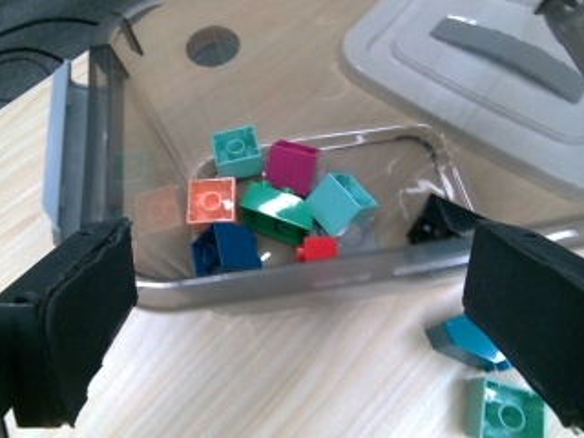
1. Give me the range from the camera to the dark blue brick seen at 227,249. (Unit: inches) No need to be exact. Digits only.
10
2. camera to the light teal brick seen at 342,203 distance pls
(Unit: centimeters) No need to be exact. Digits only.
25
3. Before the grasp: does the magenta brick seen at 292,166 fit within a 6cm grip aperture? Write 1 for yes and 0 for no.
1
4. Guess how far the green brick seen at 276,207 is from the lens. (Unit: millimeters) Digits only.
252
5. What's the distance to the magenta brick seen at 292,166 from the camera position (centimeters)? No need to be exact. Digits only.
26
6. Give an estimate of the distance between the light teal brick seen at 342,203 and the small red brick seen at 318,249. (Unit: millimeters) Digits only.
33
